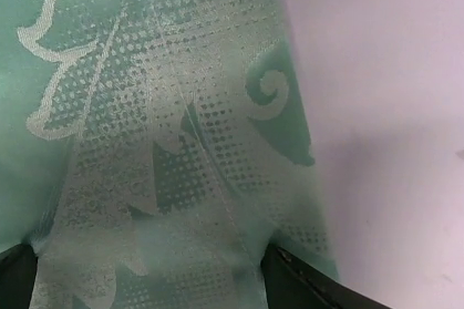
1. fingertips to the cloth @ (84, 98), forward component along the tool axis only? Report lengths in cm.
1.9
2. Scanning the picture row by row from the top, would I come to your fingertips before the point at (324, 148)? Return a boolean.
False
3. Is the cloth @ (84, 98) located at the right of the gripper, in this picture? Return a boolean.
False
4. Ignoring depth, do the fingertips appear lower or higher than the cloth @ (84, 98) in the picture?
Lower
